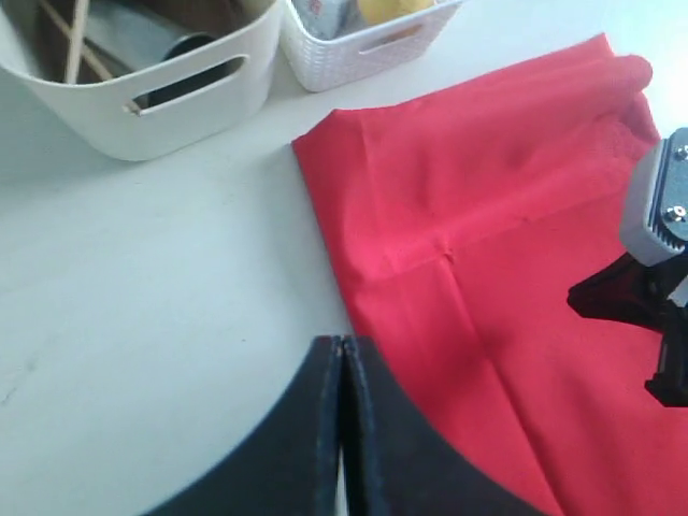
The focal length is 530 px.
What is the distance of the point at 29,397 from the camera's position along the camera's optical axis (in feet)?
1.210

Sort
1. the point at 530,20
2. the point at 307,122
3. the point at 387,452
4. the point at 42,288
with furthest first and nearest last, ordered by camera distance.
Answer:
the point at 530,20 → the point at 307,122 → the point at 42,288 → the point at 387,452

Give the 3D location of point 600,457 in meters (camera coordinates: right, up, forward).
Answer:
(0.192, -0.166, 0.397)

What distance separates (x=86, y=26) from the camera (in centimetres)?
35.8

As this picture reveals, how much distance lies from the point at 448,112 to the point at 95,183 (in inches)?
11.52

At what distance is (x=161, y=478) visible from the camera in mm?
369

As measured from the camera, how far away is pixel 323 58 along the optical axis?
38.8cm

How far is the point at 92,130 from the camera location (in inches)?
13.71

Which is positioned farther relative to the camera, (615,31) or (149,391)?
(615,31)

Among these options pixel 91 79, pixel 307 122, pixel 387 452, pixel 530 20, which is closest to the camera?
pixel 387 452

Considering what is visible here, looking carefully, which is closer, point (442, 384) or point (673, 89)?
point (442, 384)

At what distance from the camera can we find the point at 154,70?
28.3 cm

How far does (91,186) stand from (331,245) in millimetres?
188

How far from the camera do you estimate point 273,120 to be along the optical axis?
17.28 inches

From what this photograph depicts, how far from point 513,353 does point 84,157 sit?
0.368m

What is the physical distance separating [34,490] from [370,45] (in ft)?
1.279

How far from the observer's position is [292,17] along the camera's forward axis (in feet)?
1.198

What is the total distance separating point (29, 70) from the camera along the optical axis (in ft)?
1.149

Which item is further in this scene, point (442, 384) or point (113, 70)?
point (442, 384)

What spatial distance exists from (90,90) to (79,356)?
198mm

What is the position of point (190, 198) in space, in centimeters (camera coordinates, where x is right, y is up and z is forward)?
(-11.8, 2.8, 41.5)

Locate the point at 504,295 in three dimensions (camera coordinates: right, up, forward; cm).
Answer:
(13.3, -5.0, 43.4)

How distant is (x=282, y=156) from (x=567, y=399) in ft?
0.970
